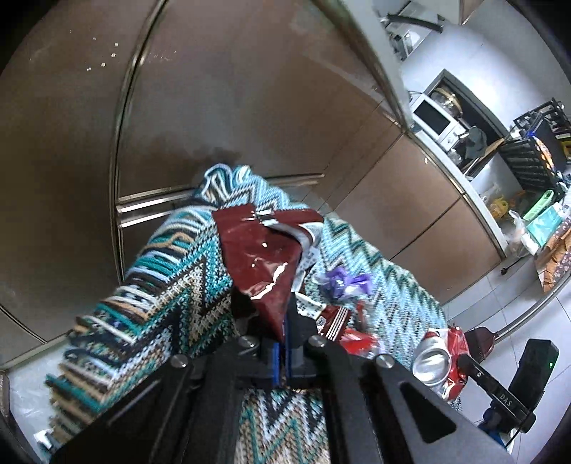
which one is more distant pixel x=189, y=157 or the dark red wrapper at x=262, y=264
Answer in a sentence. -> The farther one is pixel x=189, y=157.
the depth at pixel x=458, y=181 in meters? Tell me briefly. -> Around 0.811 meters.
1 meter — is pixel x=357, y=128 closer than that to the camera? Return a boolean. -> True
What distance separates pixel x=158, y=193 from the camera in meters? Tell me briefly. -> Estimated at 0.260 meters.
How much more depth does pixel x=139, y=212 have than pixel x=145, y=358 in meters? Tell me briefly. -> By about 0.140 meters.
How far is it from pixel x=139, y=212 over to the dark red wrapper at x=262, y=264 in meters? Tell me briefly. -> Around 0.243 meters.
